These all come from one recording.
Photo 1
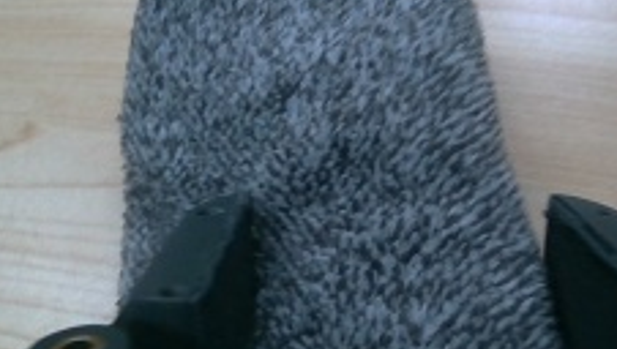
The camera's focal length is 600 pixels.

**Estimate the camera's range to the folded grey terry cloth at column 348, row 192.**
about 90 mm

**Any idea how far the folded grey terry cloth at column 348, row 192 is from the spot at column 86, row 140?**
about 92 mm

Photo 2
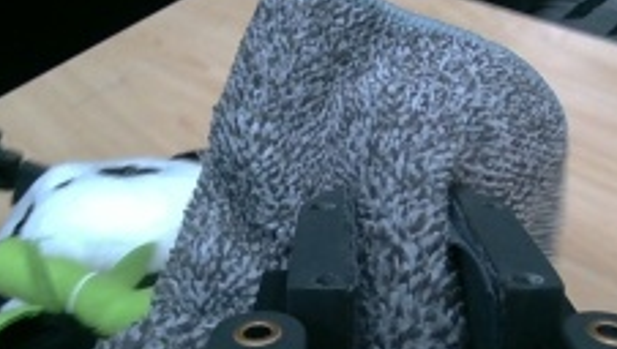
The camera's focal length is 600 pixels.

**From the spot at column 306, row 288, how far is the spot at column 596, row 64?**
about 405 mm

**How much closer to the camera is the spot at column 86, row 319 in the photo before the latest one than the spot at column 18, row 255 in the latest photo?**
76 mm

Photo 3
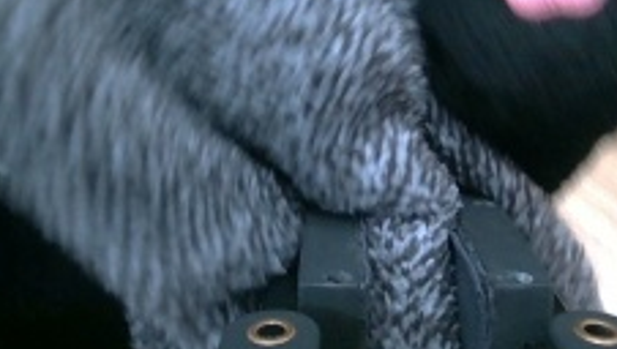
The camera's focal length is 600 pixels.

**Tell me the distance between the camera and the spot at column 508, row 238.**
about 84 mm

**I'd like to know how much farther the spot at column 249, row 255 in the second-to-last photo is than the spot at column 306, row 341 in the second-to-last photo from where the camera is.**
about 32 mm

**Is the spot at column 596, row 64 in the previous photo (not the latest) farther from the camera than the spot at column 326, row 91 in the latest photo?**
yes

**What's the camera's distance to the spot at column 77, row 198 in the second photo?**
about 237 mm

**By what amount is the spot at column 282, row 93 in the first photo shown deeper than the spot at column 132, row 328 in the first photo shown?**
about 32 mm

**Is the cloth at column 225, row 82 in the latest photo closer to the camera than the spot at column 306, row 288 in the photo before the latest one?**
no

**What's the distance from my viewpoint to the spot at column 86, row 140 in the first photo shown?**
about 156 mm

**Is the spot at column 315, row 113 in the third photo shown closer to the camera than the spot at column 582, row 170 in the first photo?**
yes

